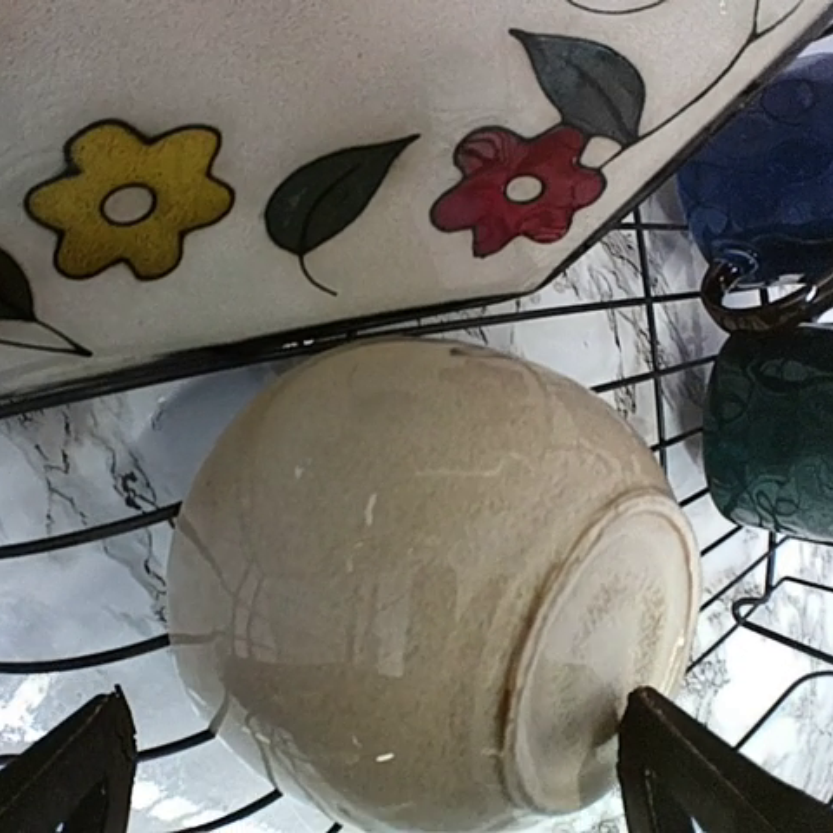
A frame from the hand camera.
To centre the blue mug at pixel <795, 191> in the next shot, should the wrist yaw left or right? right
Seen from the wrist camera, if a straight sideways move brings the gripper against the blue mug at pixel <795, 191>, which side of the blue mug at pixel <795, 191>, left or right, stays untouched? right
